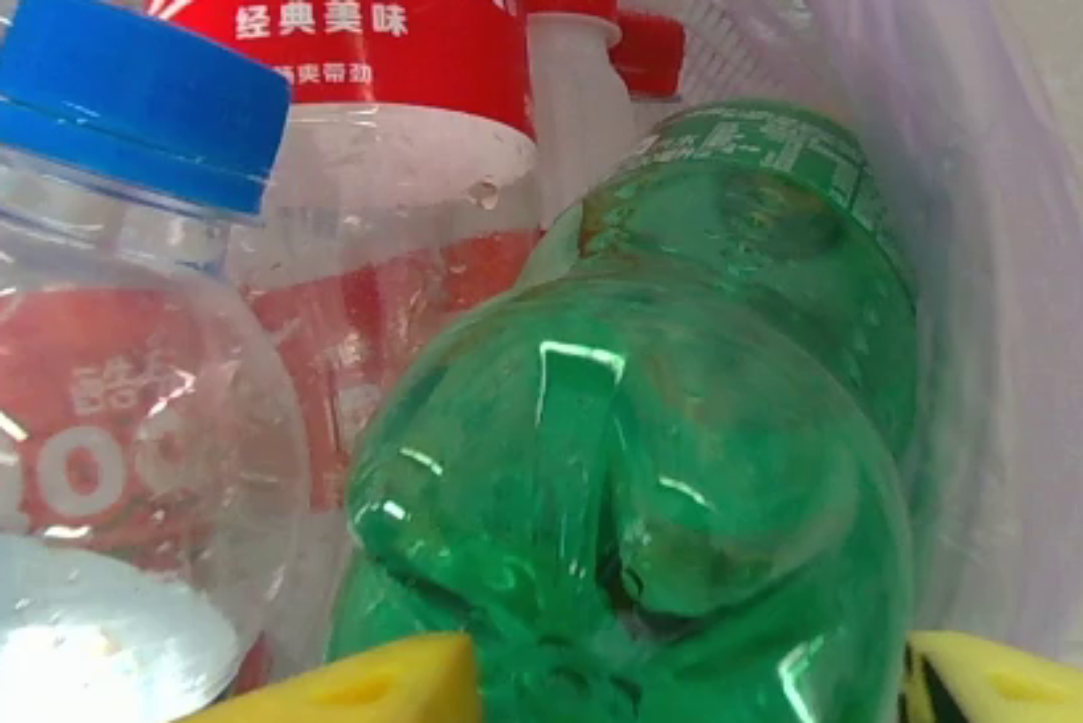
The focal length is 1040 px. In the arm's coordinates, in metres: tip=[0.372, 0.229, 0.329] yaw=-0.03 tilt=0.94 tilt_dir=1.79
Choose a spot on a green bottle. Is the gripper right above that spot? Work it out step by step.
Green bottle: pixel (626, 478)
Where the gripper would land: (710, 693)
Offset right in the image: about -0.006 m
Offset up in the image: about 0.018 m
Image right, in the arm's axes = (cos(yaw), sin(yaw)) = (cos(-0.03), sin(-0.03)) = (1.000, -0.030)
Image up, in the arm's axes = (-sin(yaw), cos(yaw)) = (0.030, 1.000)
Move = offset right * image right + offset up * image up = -0.006 * (1.000, -0.030) + 0.018 * (0.030, 1.000) = (-0.005, 0.018) m
Target = tip + move = (0.372, 0.229) + (-0.005, 0.018) = (0.367, 0.247) m
Distance to move = sqrt((-0.005)^2 + 0.018^2) = 0.019 m
Lined up (within 0.02 m)? 0.019 < 0.02, so yes
